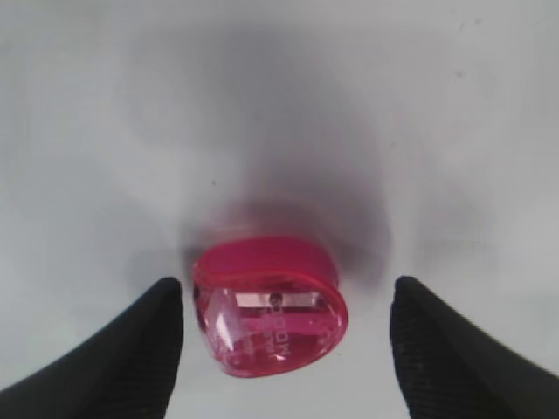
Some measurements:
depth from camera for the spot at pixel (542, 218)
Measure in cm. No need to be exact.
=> 12cm
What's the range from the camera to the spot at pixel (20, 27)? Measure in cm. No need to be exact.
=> 9cm
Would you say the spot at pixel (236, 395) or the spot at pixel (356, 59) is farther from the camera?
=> the spot at pixel (236, 395)
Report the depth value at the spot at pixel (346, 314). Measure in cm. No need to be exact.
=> 11cm
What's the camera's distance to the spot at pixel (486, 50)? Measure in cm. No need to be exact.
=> 10cm
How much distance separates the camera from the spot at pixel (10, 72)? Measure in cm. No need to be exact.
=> 10cm
